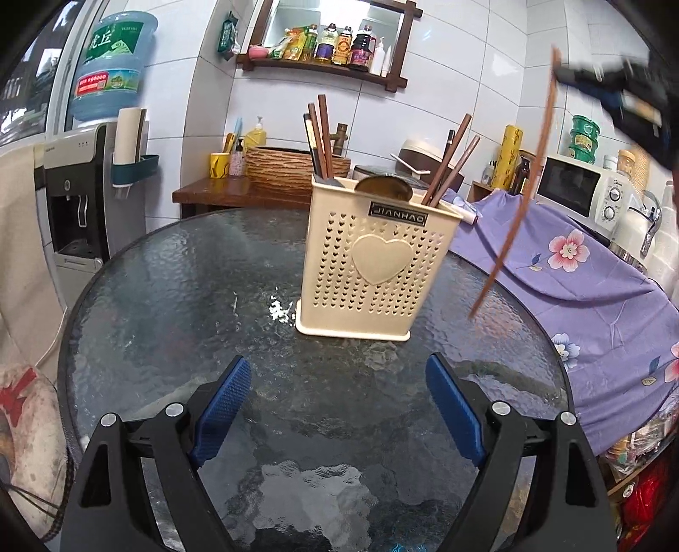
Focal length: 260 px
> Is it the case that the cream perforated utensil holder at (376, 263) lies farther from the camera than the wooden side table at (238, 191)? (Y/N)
N.
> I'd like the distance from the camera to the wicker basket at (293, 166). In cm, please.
72.3
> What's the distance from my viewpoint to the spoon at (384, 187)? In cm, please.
19.2
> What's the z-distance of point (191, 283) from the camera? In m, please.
0.308
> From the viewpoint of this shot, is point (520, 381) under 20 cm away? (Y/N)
N.
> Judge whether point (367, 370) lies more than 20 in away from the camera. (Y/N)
N.
